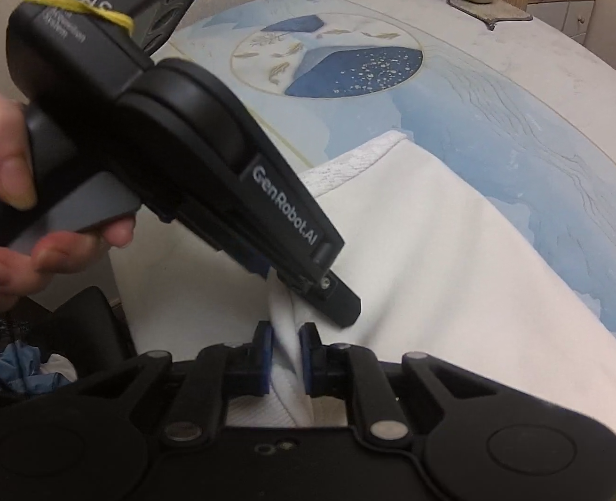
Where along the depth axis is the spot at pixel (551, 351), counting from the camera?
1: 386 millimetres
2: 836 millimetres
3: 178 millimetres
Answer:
3
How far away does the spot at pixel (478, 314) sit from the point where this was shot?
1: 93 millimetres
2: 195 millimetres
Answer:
2
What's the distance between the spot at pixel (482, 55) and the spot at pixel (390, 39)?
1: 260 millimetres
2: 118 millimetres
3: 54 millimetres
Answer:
2
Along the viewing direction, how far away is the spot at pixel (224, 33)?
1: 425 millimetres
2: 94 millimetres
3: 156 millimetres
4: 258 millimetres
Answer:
1
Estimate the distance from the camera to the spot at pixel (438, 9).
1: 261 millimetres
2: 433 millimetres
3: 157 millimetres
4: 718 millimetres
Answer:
2
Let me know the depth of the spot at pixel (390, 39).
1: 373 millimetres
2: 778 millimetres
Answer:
1
